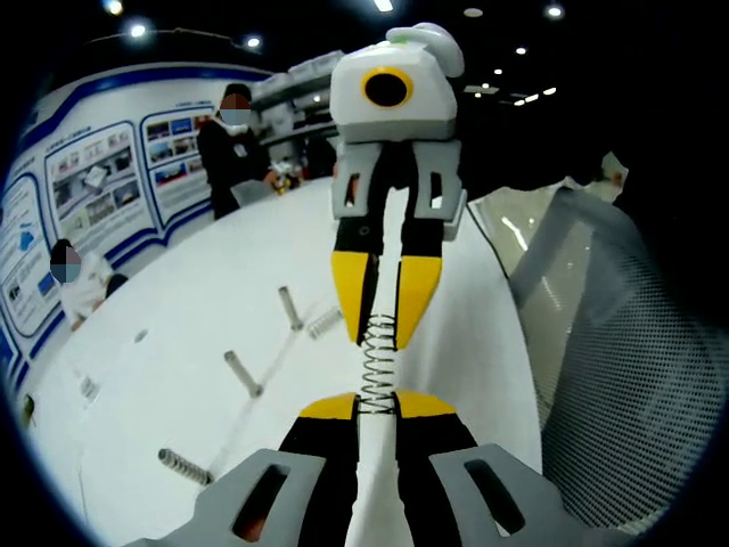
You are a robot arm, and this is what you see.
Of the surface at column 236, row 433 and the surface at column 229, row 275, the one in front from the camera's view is the surface at column 236, row 433.
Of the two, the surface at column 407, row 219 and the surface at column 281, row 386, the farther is the surface at column 281, row 386.
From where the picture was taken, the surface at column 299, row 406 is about 19.1 cm away.
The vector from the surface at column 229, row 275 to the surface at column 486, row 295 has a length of 47.5 cm.
